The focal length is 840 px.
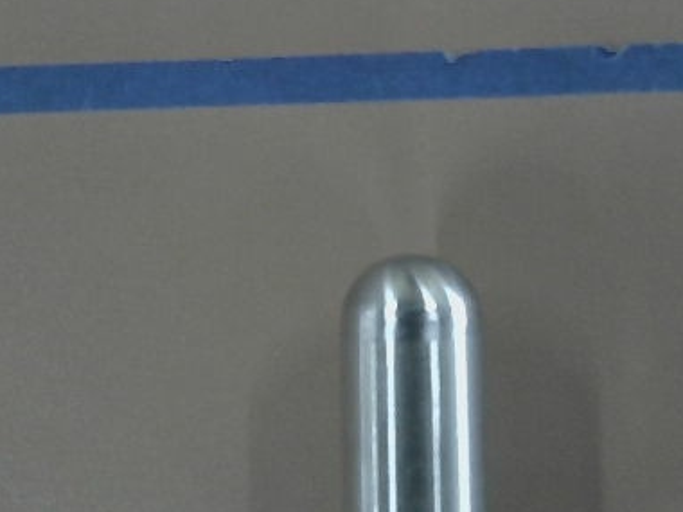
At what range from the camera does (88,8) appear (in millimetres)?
174

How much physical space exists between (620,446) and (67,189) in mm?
128

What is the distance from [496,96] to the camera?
0.559 feet

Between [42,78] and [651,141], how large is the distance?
128 mm

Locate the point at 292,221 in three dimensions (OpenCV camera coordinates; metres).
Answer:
(-0.010, -0.007, 0.176)

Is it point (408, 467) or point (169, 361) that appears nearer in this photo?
point (408, 467)

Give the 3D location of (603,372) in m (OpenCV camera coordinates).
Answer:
(0.054, 0.024, 0.174)

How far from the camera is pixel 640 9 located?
0.167 m

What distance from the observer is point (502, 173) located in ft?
0.564

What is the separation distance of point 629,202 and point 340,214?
0.060m

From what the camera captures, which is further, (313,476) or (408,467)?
(313,476)

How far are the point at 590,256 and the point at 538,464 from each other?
0.045 metres

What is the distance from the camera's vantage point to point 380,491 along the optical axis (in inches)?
6.32

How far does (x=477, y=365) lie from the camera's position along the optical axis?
0.562 feet

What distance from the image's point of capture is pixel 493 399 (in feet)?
0.577

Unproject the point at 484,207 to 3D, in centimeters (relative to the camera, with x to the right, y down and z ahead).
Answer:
(3.0, -1.0, 17.3)

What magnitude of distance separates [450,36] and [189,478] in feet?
0.356

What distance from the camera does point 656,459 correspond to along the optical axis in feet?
0.576

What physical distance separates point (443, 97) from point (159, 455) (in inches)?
3.82

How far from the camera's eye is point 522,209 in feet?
0.566
